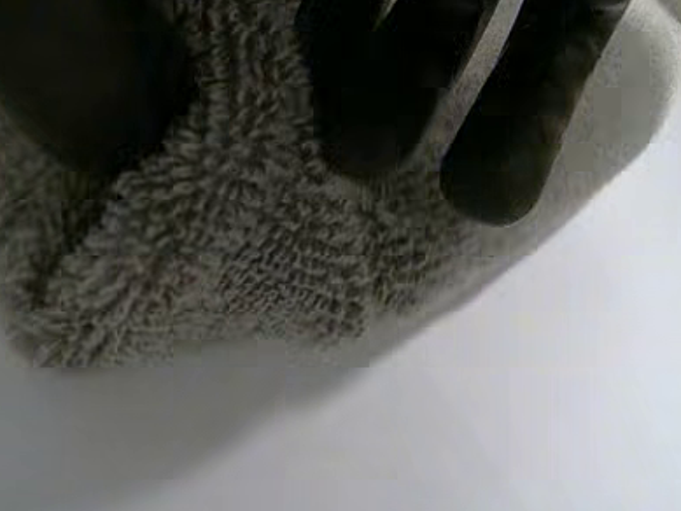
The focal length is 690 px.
Give the depth of the point at x=664, y=357 relative to the camera. Answer in a sentence. The estimated depth of the point at x=664, y=357 from the camera is 34.3 centimetres.
Give the depth of the point at x=645, y=378 relative to the camera. Answer in a sentence. The estimated depth of the point at x=645, y=378 from the camera is 32.9 centimetres.
Give the depth of the point at x=412, y=359 relative to the camera. Answer in a sentence. The estimated depth of the point at x=412, y=359 from the camera is 27.2 centimetres.
Give the depth of the point at x=676, y=91 relative to the camera. Answer in a sentence. The estimated depth of the point at x=676, y=91 from the camera is 50.7 centimetres.
Give me the direct distance from the point at x=664, y=357 to the point at x=412, y=359. Answer in a sentence. Going straight from the point at x=664, y=357 to the point at x=412, y=359 covers 14.4 centimetres.
Give me the direct distance from the point at x=676, y=91 to the point at x=645, y=378. Answer in a sentence. The Euclidean distance from the point at x=676, y=91 to the point at x=645, y=378 measures 26.9 centimetres.
